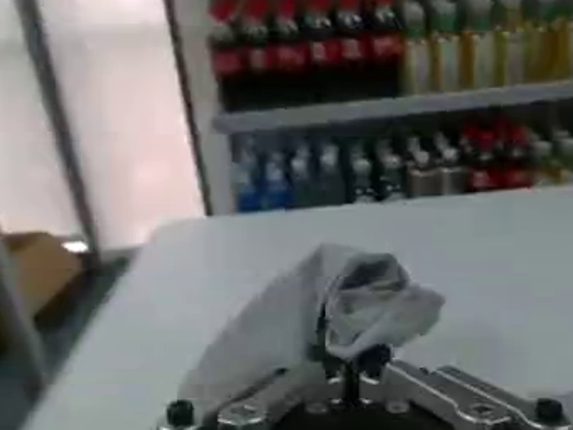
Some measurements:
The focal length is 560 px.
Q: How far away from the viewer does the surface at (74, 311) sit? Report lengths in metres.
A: The surface at (74, 311) sits about 1.964 m away.
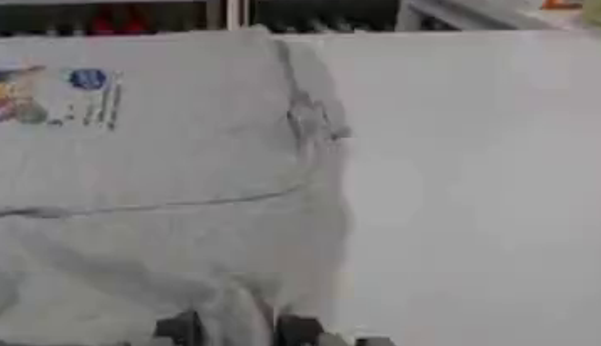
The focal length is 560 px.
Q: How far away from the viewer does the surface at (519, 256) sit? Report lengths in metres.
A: The surface at (519, 256) sits about 0.296 m away.
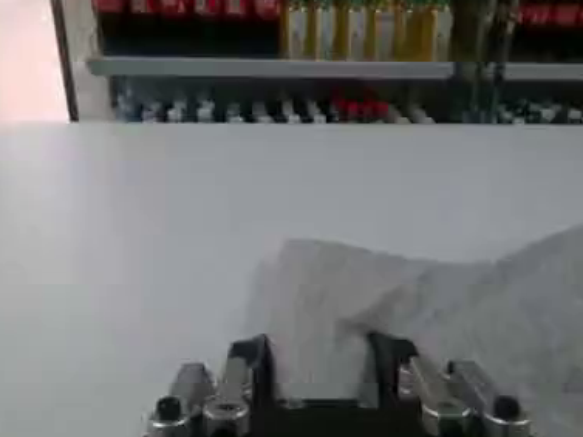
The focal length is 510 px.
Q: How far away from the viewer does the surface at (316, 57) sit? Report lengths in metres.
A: The surface at (316, 57) sits about 1.259 m away.
